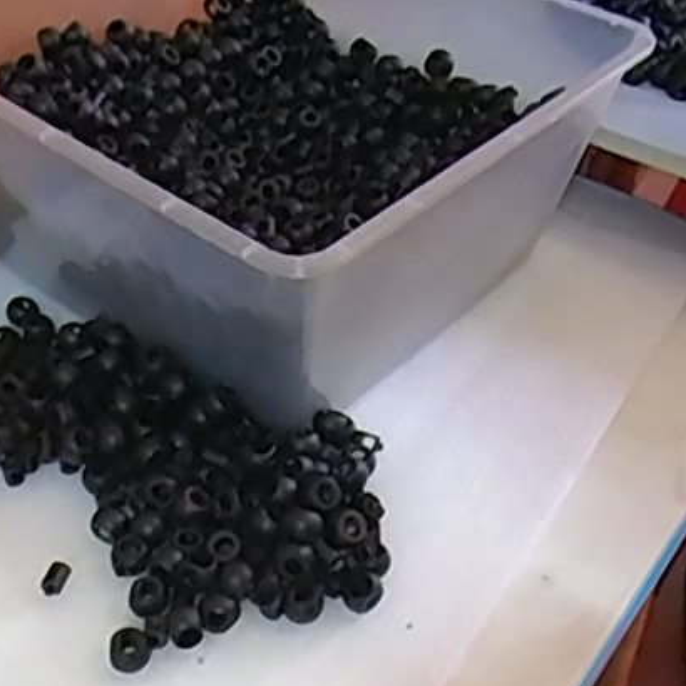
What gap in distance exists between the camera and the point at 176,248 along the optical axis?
405mm

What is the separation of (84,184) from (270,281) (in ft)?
0.359

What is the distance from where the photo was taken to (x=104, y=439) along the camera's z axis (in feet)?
1.468

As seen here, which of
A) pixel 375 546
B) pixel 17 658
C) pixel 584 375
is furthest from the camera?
pixel 584 375

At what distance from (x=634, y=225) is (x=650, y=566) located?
282mm

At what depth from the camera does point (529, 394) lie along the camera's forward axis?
51.8 centimetres

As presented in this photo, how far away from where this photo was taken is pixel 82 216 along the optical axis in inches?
17.71

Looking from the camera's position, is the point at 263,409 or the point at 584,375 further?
the point at 584,375

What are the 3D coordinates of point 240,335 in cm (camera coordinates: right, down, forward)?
(-4.5, -0.3, 42.0)

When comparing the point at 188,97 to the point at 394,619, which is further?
the point at 188,97

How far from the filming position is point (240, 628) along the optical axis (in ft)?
1.309

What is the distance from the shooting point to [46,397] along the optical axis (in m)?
0.456

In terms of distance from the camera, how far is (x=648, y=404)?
53.5 cm

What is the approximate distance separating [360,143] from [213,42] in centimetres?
12.3

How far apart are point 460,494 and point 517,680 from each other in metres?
0.095

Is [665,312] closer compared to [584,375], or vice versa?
[584,375]

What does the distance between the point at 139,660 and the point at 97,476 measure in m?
0.100

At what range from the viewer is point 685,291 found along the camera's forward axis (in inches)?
23.96

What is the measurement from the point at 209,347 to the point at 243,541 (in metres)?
0.092

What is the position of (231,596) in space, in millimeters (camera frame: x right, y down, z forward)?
(-47, 107, 396)

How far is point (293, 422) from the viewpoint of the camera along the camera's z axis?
1.513ft

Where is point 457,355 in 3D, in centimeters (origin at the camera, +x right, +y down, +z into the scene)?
(6.3, 0.7, 53.3)

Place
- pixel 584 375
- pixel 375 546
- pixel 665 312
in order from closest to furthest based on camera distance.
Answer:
pixel 375 546
pixel 584 375
pixel 665 312
